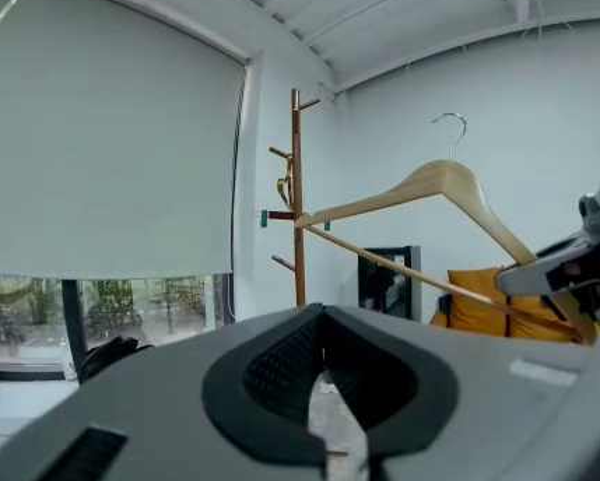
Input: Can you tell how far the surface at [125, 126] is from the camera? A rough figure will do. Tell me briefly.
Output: Relative to the camera, the surface at [125, 126] sits at a depth of 0.83 m.
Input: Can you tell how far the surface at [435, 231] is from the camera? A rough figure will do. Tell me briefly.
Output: Relative to the camera, the surface at [435, 231] sits at a depth of 1.48 m.
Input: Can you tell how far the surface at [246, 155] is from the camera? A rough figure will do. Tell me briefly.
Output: Relative to the camera, the surface at [246, 155] sits at a depth of 1.29 m.
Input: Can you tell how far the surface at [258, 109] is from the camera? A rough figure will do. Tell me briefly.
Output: Relative to the camera, the surface at [258, 109] sits at a depth of 1.22 m.
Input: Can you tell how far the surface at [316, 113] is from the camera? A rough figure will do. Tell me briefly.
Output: Relative to the camera, the surface at [316, 113] sits at a depth of 1.68 m.
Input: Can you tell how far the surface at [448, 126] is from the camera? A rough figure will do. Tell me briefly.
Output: Relative to the camera, the surface at [448, 126] sits at a depth of 1.31 m.
